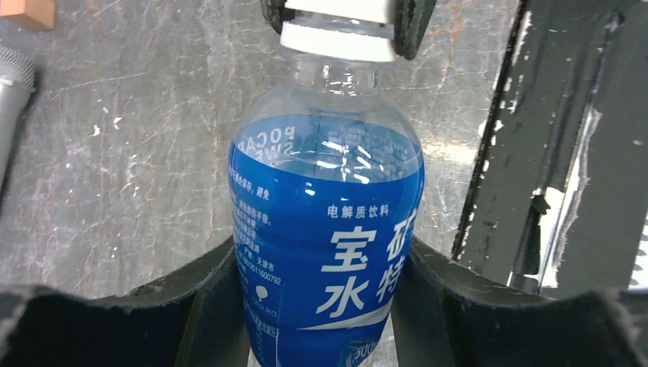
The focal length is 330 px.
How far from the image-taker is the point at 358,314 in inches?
3.48

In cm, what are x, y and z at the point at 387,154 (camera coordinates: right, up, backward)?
(1.4, 0.7, -8.1)

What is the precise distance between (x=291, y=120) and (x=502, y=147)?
22.7 cm

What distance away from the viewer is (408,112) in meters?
0.27

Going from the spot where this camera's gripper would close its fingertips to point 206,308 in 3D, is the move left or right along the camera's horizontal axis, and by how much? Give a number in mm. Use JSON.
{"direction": "left", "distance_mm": 26}

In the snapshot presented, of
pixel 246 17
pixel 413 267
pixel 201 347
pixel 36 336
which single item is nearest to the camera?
pixel 36 336

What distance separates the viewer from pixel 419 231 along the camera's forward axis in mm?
262

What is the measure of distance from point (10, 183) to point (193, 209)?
212mm

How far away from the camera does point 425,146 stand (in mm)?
266

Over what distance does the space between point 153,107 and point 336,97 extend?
292mm

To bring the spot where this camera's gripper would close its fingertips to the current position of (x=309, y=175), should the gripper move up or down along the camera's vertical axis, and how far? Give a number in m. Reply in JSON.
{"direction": "up", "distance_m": 0.021}

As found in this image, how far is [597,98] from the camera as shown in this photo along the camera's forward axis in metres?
0.24

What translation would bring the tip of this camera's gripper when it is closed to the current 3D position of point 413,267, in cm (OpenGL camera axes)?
(2.7, -0.6, 5.1)

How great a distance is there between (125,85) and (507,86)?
1.139 ft

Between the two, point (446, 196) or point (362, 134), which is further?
point (446, 196)

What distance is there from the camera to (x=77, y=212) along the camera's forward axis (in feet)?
1.05

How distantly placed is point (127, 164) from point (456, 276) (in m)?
0.33

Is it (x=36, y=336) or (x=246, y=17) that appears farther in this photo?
(x=246, y=17)

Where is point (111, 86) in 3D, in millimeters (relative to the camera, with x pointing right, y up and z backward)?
(-216, 98, -325)

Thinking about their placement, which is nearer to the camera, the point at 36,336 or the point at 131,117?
the point at 36,336

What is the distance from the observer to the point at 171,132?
30.9cm

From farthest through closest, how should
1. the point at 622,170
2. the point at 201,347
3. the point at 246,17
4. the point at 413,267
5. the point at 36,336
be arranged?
the point at 246,17 → the point at 622,170 → the point at 413,267 → the point at 201,347 → the point at 36,336

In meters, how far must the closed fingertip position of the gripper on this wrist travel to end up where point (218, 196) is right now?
0.18

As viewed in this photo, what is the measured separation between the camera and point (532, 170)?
0.821 ft

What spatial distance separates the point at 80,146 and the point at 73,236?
0.09 meters

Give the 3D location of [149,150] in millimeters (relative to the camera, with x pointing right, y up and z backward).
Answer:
(-171, 33, -312)

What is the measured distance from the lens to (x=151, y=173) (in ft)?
1.01
